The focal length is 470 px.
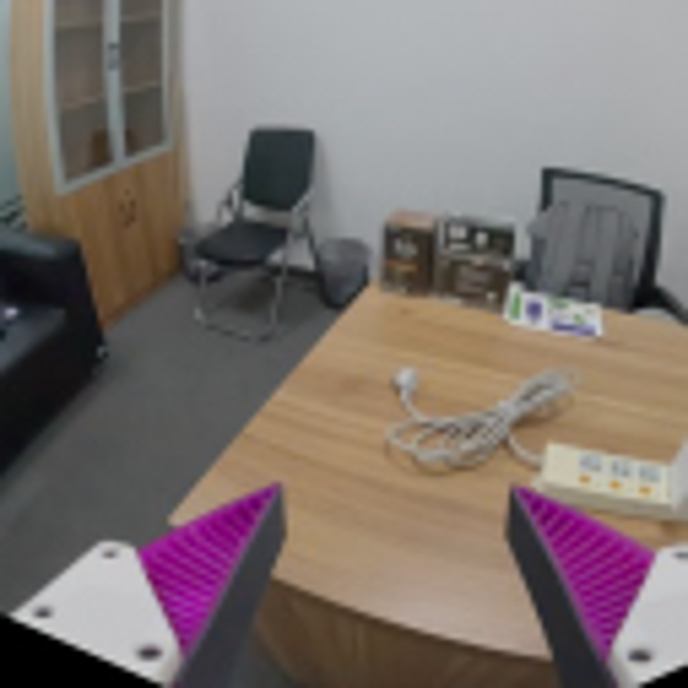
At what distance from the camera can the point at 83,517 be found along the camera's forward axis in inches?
51.76

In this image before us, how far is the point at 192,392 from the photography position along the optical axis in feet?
6.032

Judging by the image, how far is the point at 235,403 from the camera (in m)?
1.787

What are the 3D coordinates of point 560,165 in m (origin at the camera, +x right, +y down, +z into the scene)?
(0.863, -0.720, 1.675)

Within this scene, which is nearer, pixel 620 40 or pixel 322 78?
pixel 620 40

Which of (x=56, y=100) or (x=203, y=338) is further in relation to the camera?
(x=203, y=338)

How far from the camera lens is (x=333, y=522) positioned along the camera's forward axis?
52.2 centimetres

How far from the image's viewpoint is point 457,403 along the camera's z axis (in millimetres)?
680

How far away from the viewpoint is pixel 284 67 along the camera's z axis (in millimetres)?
1891

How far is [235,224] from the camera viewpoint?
7.184 feet

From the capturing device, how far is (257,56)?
6.251 ft

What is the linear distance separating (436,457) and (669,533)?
0.324m

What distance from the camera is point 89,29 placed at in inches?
56.24

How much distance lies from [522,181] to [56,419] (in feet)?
7.128

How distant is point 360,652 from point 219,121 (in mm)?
2343

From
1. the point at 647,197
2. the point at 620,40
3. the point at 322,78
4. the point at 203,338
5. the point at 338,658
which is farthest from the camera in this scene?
the point at 203,338

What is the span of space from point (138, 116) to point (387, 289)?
175.9 centimetres

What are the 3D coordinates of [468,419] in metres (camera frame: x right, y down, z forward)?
(0.164, 0.103, 0.613)

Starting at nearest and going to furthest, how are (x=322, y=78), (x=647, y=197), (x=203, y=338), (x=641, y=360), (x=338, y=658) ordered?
1. (x=338, y=658)
2. (x=641, y=360)
3. (x=647, y=197)
4. (x=322, y=78)
5. (x=203, y=338)

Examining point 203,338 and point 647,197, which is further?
point 203,338

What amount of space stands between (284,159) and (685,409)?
195.0 cm

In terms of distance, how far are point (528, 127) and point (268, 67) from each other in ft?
3.966

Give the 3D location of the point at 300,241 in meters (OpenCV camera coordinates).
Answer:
(-0.230, -0.525, 2.398)
